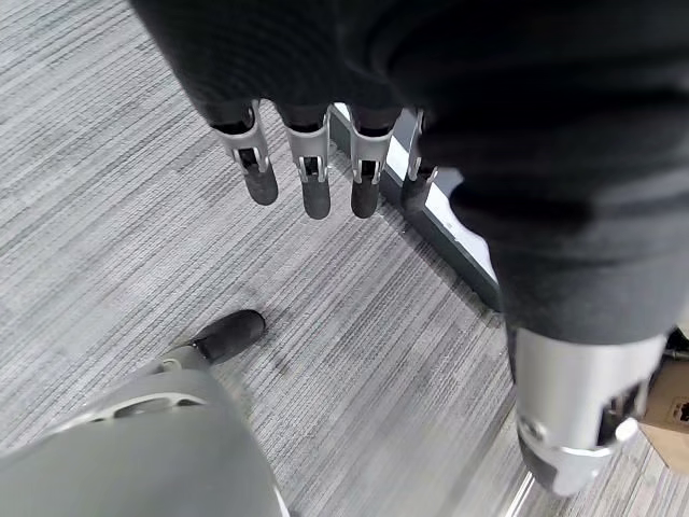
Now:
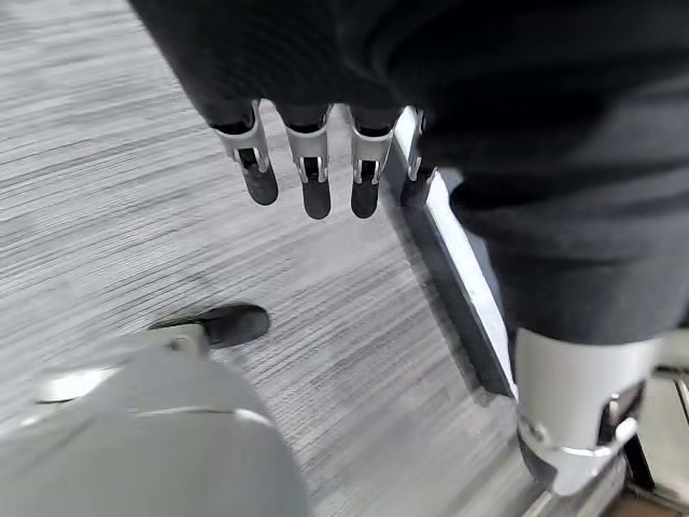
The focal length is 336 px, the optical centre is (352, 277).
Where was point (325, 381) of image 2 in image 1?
[337, 356]
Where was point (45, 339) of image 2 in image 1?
[65, 406]
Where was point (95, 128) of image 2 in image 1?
[27, 195]
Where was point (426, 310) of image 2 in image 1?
[414, 256]
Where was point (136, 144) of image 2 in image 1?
[71, 196]
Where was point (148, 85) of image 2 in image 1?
[59, 133]
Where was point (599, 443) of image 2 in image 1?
on the gripper
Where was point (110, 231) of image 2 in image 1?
[81, 288]
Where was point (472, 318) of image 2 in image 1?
[457, 250]
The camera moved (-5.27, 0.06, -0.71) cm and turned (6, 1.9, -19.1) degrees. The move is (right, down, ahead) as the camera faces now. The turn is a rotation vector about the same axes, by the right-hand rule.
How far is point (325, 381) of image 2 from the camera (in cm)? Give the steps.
Match in image 1: (337, 356)
Lens distortion: small
With the camera's turn undone = (337, 356) rotated by (-6, -1.9, 19.1) degrees = (294, 382)
Shift in x = 294 - 325 = -31 px
Pixels from centre = 294 - 352 = -58 px
Depth = (focal length * move right - pixels from centre * move ahead) / shift = (336 * (-5.27) - (-58) * (-0.71)) / (-31) = (-1770.72 - 41.18) / (-31) = -1811.9 / (-31) = 58.4 cm
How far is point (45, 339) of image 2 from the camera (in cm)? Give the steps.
Match in image 1: (65, 406)
Lens distortion: small
With the camera's turn undone = (65, 406) rotated by (-6, -1.9, 19.1) degrees = (1, 340)
Shift in x = 1 - 45 = -44 px
Pixels from centre = 1 - 352 = -351 px
Depth = (focal length * move right - pixels from centre * move ahead) / shift = (336 * (-5.27) - (-351) * (-0.71)) / (-44) = (-1770.72 - 249.21) / (-44) = -2019.93 / (-44) = 45.9 cm
